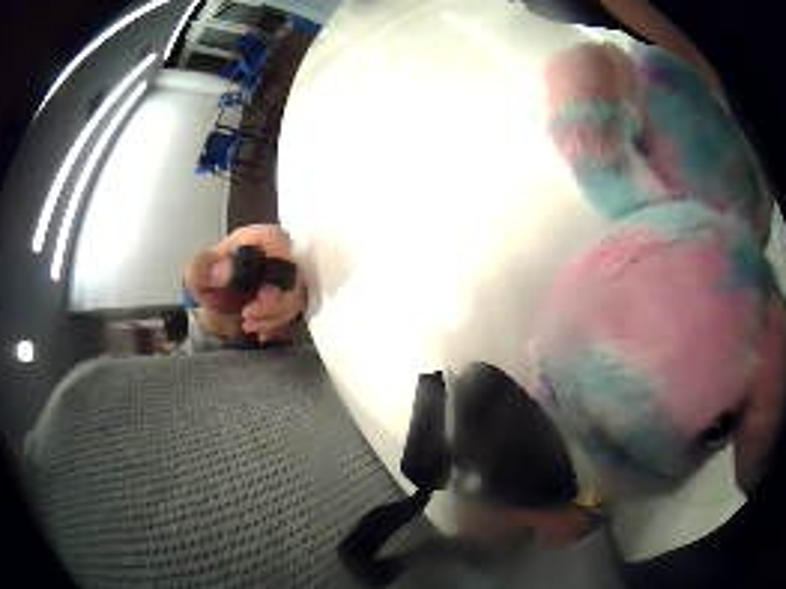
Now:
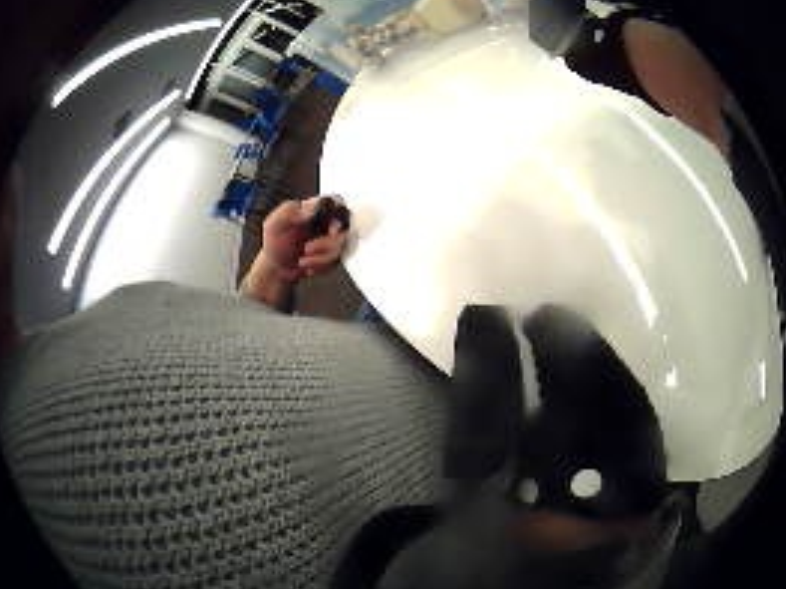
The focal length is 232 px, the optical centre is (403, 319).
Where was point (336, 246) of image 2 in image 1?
[286, 308]
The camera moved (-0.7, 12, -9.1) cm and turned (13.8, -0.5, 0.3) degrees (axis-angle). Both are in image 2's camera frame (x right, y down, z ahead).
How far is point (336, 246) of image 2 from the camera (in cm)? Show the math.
Same point in image 1: (286, 308)
Lens distortion: small
Without the rotation = (286, 308) rotated by (-13.8, 0.5, -0.3) degrees = (287, 365)
Disparity in y = 365 - 246 = 119 px
Pixels from centre = 365 - 319 = 46 px
Depth = (focal length * move down - pixels from centre * move ahead) / disparity = (232 * 12 - 46 * (-9.1)) / 119 = (2784 - (-418.6)) / 119 = 3202.6 / 119 = 26.9 cm
